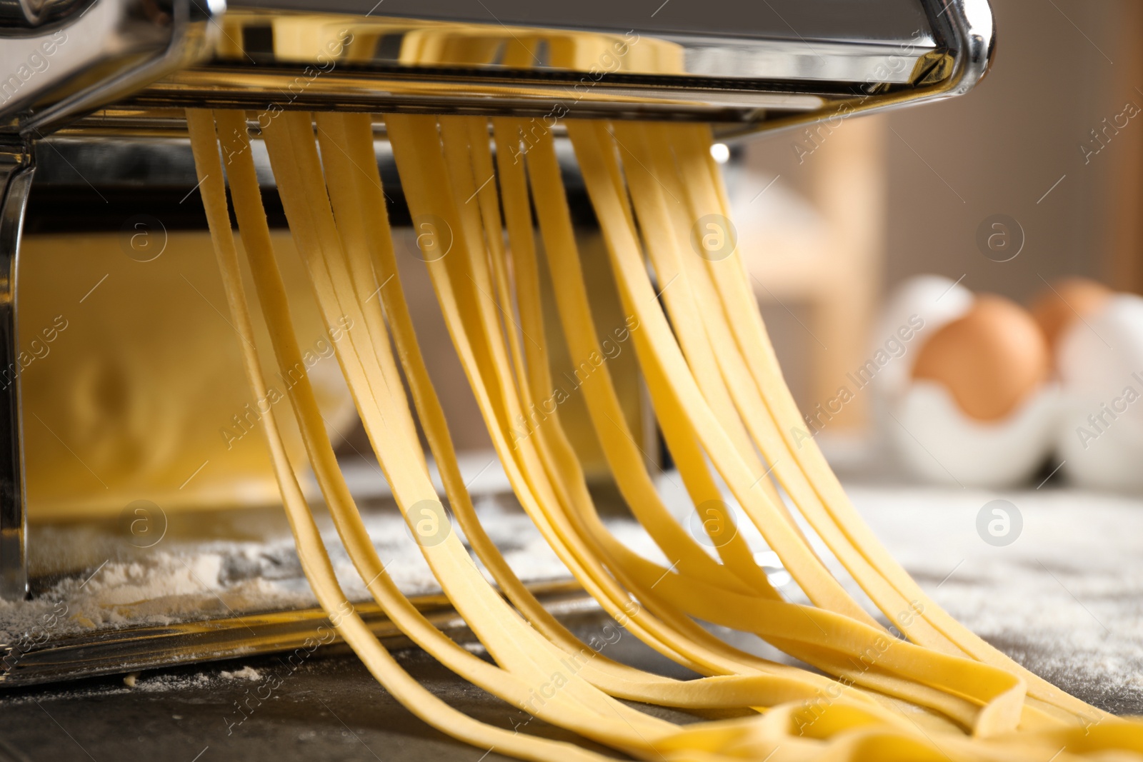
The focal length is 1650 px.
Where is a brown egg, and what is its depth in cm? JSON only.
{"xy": [986, 358], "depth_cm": 53.0}
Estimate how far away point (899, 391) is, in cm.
55.6
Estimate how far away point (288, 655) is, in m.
0.358
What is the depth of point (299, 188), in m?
0.348
